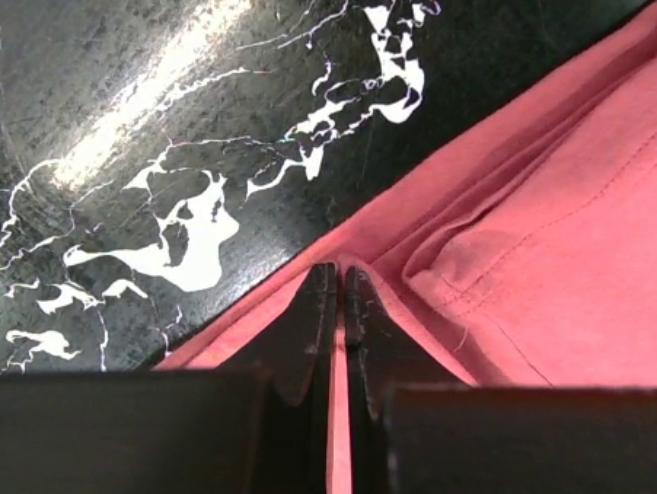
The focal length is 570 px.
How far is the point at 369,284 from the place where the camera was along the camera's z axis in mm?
132

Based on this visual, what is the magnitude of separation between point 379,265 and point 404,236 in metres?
0.01

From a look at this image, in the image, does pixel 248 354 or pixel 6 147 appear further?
pixel 6 147

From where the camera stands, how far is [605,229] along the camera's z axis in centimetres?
15.2

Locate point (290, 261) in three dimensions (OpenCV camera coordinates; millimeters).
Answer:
(-11, 4, 174)

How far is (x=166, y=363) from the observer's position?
19.0 centimetres

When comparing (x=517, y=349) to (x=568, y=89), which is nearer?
(x=568, y=89)

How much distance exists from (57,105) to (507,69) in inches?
4.92

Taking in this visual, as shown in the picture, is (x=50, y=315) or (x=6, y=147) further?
(x=50, y=315)

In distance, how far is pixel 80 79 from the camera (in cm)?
15.7

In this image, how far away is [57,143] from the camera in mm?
164

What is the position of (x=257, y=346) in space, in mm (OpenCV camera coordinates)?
(-12, 16, 94)

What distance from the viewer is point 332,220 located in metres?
0.17

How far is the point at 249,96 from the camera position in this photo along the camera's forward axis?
0.15 m

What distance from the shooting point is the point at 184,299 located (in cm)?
18.1

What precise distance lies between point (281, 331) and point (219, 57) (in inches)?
3.37

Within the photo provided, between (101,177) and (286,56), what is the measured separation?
0.07 meters
